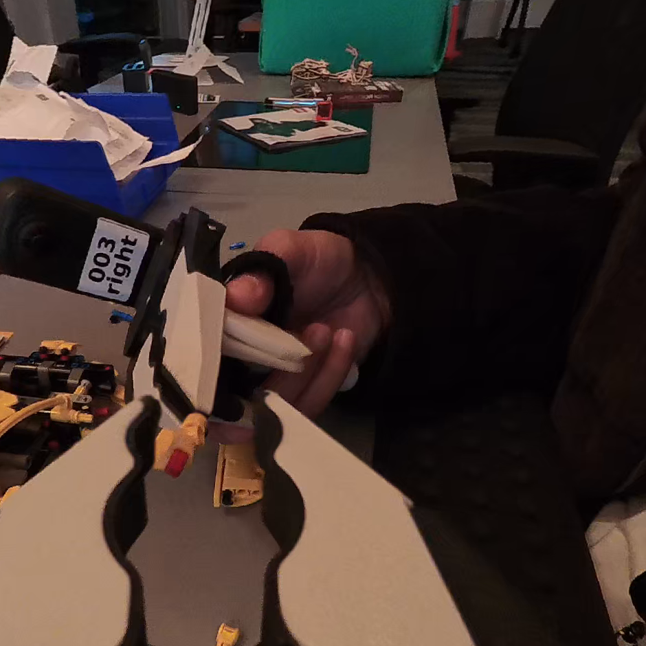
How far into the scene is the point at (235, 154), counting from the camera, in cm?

88.2 cm from the camera.

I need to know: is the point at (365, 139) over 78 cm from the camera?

Yes

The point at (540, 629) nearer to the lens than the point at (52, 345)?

Yes

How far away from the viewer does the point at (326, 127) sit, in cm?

Its depth is about 101.5 cm.

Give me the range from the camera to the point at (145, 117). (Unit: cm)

About 71.6 cm from the camera.

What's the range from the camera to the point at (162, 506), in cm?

About 28.4 cm.

